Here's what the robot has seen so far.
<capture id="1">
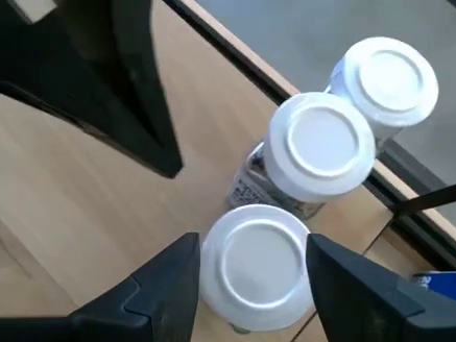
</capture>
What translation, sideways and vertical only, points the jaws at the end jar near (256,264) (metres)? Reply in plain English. I'd say 0.001 m right and 0.012 m down.
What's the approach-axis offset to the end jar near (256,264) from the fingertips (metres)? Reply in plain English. Around 0.008 m to go.
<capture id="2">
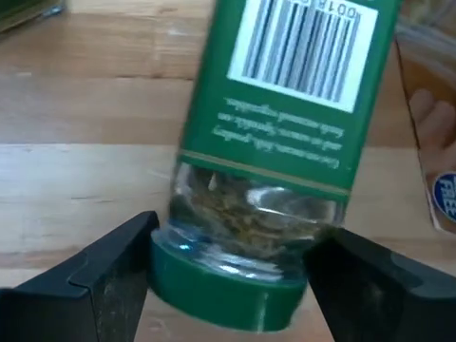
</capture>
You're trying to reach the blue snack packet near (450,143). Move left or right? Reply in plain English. Pretty sure it's right.
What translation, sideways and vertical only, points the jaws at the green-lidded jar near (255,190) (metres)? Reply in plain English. 0.002 m right and 0.028 m up, roughly.
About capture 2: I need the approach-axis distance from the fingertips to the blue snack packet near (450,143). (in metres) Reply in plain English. 0.005 m or so.
